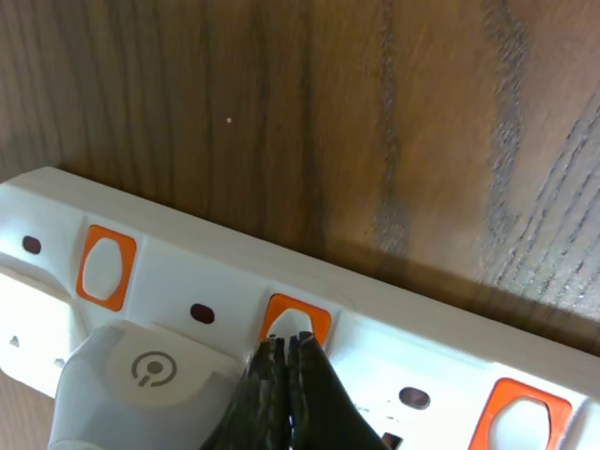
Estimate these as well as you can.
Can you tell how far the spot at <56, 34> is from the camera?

It's 10.9 centimeters away.

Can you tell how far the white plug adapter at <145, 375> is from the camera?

It's 8.8 centimeters away.

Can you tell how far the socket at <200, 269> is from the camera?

It's 10.3 centimeters away.

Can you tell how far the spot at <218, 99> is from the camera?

It's 10.4 centimeters away.

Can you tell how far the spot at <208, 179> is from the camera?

It's 11.5 centimeters away.

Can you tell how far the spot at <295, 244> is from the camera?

It's 11.6 centimeters away.

